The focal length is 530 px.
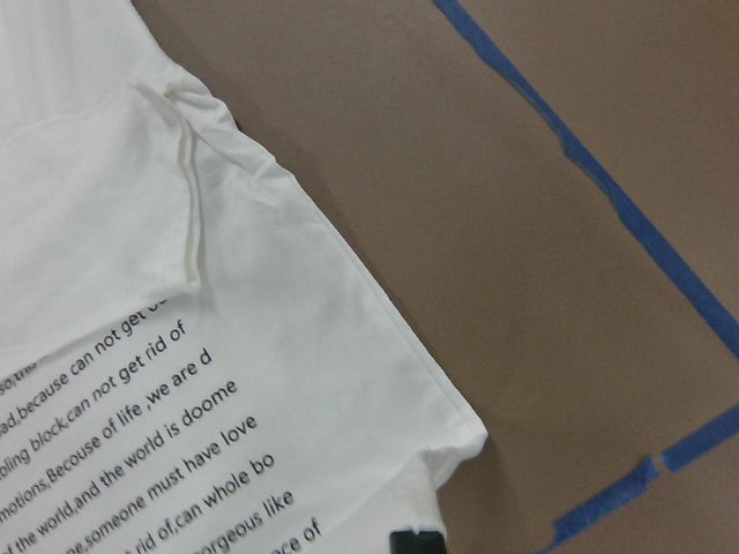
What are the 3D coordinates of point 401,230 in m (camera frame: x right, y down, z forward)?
(0.016, -0.024, 0.283)

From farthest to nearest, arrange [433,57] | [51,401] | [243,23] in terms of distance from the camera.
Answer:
[51,401] → [243,23] → [433,57]

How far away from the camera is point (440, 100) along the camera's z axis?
281mm

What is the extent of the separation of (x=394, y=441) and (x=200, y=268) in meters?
0.15

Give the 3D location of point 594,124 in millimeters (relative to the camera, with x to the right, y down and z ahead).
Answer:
(109, -74, 261)

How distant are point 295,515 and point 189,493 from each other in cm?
6.4

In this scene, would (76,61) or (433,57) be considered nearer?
(433,57)

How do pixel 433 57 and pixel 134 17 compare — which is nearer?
pixel 433 57

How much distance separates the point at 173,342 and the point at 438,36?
0.23 metres

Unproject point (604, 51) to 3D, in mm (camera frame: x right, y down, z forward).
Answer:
(114, -110, 261)

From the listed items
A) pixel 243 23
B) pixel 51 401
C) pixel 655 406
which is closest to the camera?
pixel 655 406

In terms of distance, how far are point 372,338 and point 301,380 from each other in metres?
0.05

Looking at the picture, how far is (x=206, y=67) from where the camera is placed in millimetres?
319

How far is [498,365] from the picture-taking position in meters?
0.27

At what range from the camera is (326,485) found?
0.927 feet

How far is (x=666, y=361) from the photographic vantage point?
247mm

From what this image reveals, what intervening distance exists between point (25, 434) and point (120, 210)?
15.6cm

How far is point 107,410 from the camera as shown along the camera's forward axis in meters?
0.32

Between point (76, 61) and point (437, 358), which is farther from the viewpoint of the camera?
point (76, 61)

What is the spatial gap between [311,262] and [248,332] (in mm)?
54

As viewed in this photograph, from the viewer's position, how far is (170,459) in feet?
1.01

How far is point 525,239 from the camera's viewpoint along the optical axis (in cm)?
26.6

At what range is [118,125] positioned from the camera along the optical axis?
32.7cm
